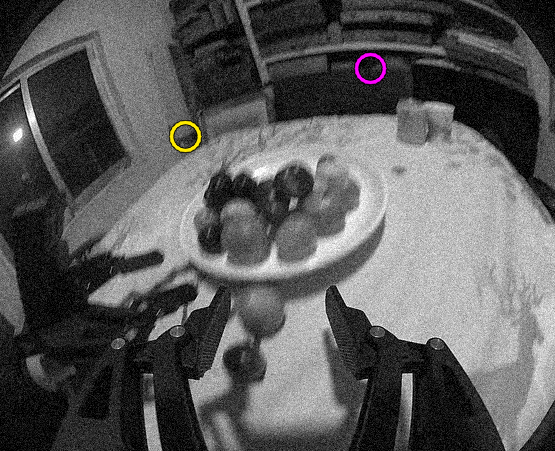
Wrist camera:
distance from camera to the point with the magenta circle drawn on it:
856 millimetres
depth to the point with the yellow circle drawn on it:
1420 millimetres
